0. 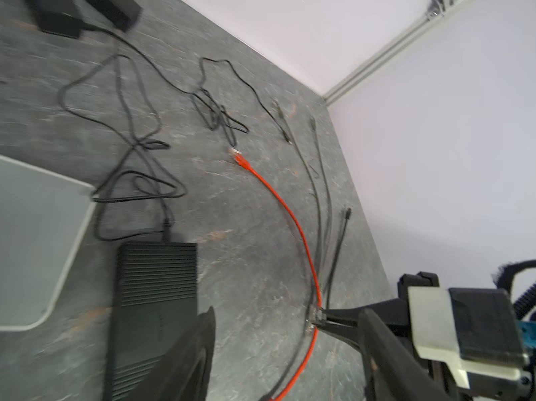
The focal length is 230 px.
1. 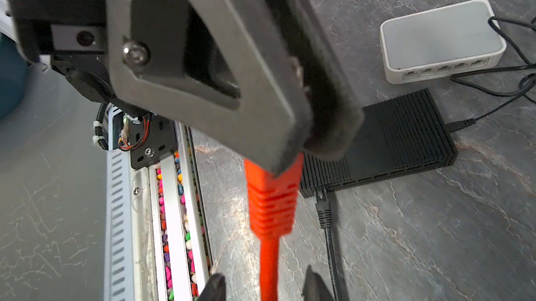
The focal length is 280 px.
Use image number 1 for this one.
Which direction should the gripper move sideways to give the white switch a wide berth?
left

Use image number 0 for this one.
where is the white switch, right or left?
left

